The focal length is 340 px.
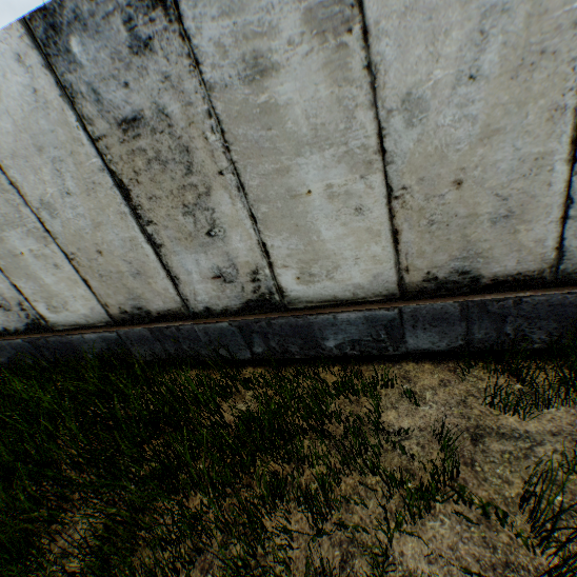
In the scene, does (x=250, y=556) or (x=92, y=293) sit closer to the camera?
(x=250, y=556)

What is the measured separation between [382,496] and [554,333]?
2130mm

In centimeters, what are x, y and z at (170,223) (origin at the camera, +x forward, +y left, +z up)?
(343, 118, 64)

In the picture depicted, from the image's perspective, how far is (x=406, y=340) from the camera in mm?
3467

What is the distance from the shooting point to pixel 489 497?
239cm

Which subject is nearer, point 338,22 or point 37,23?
point 338,22

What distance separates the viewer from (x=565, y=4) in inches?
75.3

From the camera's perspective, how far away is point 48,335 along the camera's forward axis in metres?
5.07

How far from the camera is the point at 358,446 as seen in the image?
113 inches

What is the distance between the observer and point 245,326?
3.94 m

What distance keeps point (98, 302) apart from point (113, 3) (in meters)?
3.16

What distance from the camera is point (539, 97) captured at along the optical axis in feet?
7.08

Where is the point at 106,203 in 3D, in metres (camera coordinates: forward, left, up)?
(3.48, 1.82, 0.85)

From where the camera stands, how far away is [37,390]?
4.98 meters

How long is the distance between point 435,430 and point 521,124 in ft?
7.94

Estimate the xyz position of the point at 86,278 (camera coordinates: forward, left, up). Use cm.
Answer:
(420, 246, 12)

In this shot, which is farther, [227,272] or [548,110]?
[227,272]

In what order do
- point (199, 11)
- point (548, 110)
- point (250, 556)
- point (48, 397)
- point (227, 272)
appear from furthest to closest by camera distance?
point (48, 397)
point (227, 272)
point (250, 556)
point (199, 11)
point (548, 110)

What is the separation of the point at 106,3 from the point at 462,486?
4.16 meters

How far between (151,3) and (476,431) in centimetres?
412

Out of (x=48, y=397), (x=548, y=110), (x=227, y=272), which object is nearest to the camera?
(x=548, y=110)

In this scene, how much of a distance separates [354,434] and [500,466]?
1185 mm

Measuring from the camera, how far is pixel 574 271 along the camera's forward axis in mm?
2693
